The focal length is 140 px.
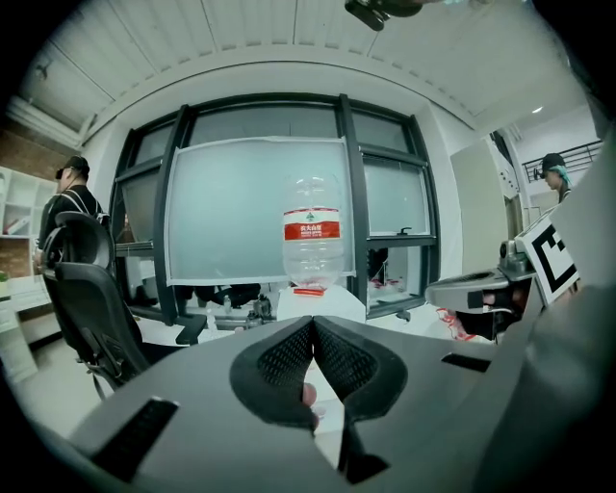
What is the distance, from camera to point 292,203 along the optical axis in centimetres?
47.5

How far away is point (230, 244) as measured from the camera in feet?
3.378

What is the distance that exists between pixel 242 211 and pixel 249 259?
0.373 metres

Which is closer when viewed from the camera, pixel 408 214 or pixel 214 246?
pixel 214 246

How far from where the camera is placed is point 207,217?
99.6 centimetres

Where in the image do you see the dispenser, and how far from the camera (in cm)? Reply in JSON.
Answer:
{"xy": [321, 300], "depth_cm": 46.1}

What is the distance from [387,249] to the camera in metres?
1.593

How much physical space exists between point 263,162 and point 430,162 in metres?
1.662

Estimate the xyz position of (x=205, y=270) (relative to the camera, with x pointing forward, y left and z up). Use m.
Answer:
(1.008, 0.823, -0.196)

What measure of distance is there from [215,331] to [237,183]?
1.148 metres

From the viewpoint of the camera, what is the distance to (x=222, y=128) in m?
1.049

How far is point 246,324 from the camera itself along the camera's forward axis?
0.874 meters

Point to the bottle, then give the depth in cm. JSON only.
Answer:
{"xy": [312, 231], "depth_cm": 45.3}

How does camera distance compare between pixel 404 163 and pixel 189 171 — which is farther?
pixel 404 163

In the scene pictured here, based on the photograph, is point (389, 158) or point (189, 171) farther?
point (389, 158)

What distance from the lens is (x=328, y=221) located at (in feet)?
1.507

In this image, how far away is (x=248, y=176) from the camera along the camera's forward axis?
1.031m

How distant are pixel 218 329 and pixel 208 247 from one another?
2.172ft

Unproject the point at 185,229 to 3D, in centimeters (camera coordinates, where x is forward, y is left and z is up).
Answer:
(97.0, 100.4, 13.0)
